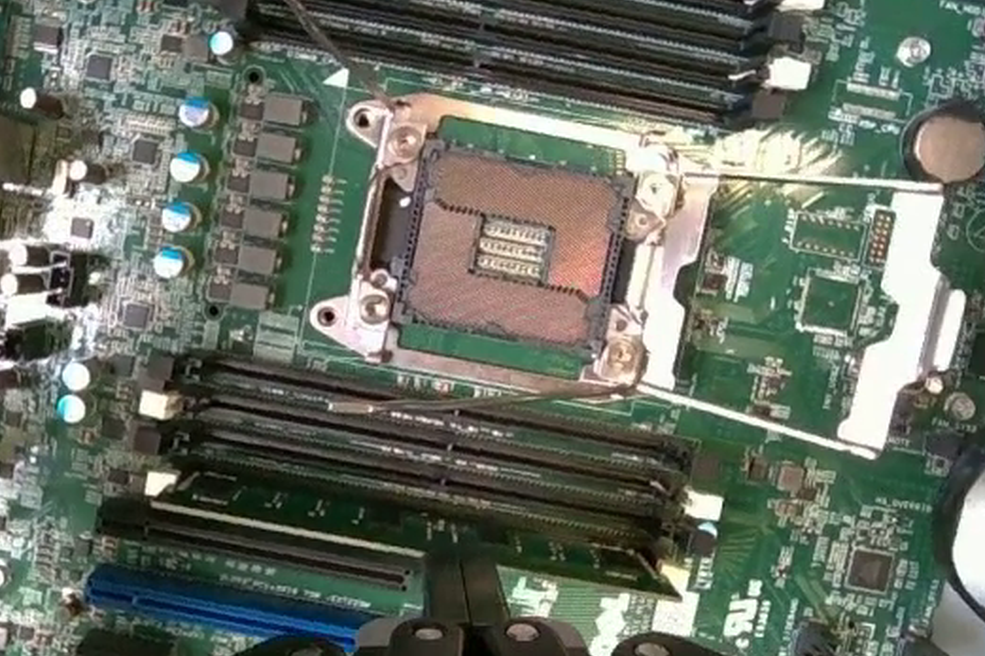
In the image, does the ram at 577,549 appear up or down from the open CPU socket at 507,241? Down
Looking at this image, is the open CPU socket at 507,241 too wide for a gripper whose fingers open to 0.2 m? No
